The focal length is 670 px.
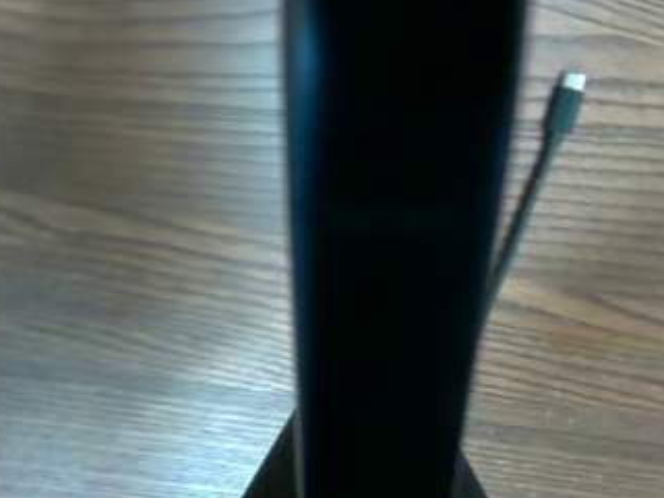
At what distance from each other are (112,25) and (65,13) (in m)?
0.018

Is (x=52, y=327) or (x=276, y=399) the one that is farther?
(x=276, y=399)

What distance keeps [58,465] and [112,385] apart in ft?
0.145

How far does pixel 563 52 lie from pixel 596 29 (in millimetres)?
19

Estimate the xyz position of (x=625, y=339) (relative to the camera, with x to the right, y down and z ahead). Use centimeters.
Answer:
(14.6, 4.5, 33.5)

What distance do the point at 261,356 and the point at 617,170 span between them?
186 millimetres

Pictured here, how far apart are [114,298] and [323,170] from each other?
262mm

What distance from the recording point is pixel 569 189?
1.017 feet

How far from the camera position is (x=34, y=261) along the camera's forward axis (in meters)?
0.278

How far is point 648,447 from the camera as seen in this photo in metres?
0.354

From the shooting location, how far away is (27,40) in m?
0.256

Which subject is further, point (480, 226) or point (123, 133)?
point (123, 133)

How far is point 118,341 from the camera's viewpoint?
11.54 inches

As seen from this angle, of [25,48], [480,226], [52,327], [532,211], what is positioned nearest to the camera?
[480,226]

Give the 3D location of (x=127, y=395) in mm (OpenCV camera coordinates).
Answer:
(-90, 64, 300)

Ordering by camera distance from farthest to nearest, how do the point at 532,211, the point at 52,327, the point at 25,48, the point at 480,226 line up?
the point at 532,211 > the point at 52,327 > the point at 25,48 > the point at 480,226

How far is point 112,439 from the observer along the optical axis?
30.4cm

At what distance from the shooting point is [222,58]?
0.270 meters

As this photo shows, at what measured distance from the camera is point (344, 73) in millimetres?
41

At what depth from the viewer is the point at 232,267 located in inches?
11.53

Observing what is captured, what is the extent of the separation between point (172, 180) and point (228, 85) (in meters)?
0.046

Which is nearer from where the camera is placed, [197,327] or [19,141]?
[19,141]

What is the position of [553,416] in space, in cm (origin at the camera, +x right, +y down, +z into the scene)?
(11.0, 8.3, 34.0)
